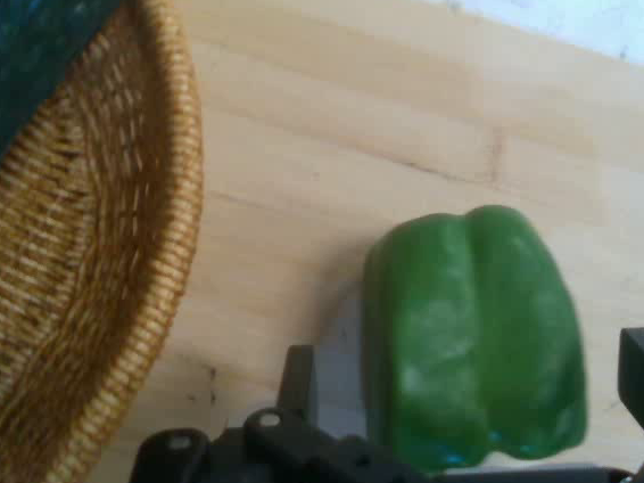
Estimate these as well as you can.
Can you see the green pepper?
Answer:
Yes.
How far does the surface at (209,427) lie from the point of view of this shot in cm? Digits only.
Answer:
24.1
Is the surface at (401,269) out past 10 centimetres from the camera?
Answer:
Yes.
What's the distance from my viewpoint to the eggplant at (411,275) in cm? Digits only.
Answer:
Not in this picture.
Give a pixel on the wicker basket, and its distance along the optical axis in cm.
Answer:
(100,302), 23.4 centimetres
